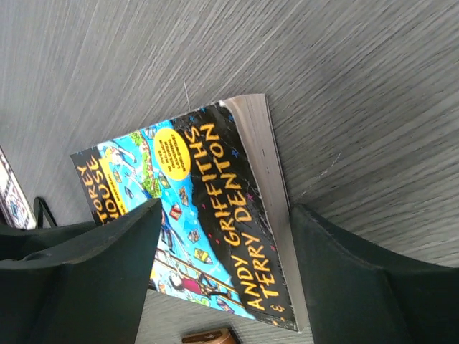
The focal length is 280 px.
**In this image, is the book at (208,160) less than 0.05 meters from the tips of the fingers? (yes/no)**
yes

